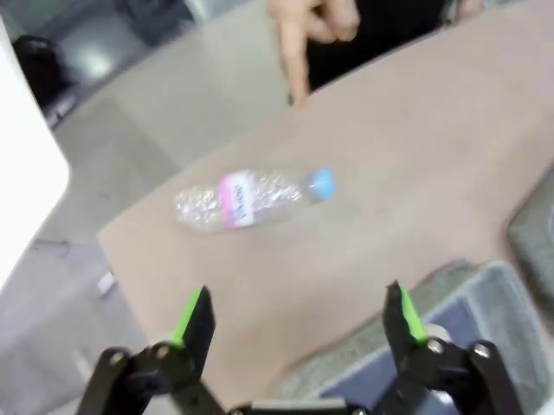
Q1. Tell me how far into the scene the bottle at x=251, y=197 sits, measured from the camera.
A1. 0.317 metres

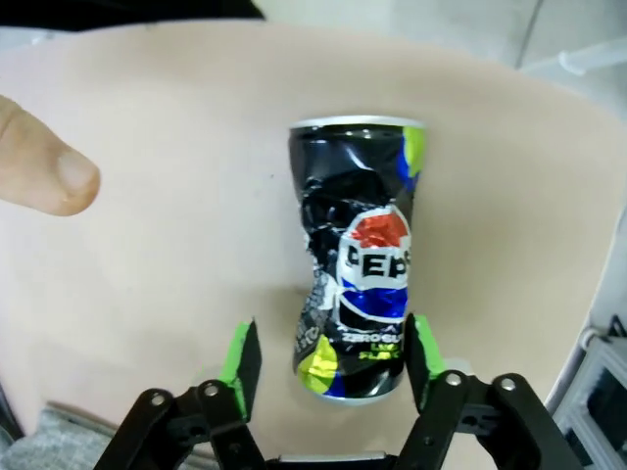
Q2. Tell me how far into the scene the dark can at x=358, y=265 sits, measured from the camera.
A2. 0.126 metres

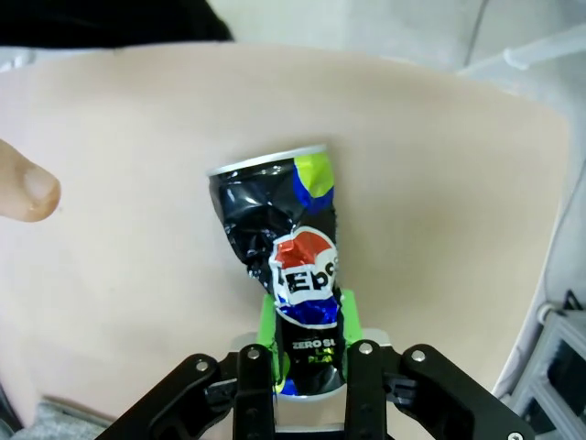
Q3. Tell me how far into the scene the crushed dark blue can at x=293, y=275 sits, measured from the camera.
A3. 0.119 metres

